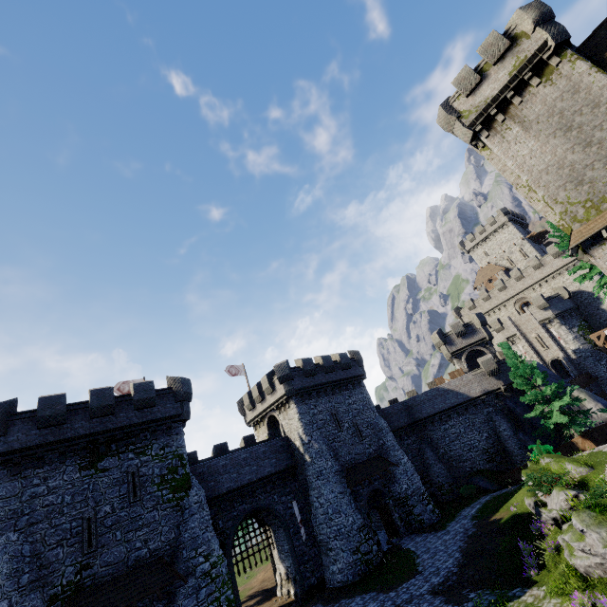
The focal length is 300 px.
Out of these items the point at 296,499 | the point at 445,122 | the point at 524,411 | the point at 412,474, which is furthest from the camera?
the point at 524,411

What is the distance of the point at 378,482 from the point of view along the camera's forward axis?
92.3ft

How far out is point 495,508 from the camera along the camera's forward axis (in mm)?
24156

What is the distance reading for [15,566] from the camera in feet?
48.7

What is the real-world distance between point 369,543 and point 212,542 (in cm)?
1210

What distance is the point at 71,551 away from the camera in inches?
643

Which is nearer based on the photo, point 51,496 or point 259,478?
point 51,496

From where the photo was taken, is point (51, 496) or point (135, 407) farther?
point (135, 407)

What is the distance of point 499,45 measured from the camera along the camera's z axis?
2017cm

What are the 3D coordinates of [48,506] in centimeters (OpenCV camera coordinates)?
(-1412, 1128, 1683)

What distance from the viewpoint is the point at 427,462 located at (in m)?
33.8

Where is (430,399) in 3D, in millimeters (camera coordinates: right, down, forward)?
(14914, 11339, 35750)

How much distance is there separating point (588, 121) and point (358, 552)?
32.0 metres

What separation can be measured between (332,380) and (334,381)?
31cm

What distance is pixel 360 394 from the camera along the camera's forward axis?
109 ft

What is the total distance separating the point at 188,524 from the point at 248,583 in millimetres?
23326

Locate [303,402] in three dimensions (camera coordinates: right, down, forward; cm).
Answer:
(5, 944, 2891)

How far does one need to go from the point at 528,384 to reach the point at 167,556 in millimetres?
31893

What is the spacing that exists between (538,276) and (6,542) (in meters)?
64.3

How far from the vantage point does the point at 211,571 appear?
719 inches

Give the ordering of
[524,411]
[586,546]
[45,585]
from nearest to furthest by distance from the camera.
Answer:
[586,546]
[45,585]
[524,411]

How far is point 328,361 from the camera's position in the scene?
32062 mm

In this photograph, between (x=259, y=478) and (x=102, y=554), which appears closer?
(x=102, y=554)
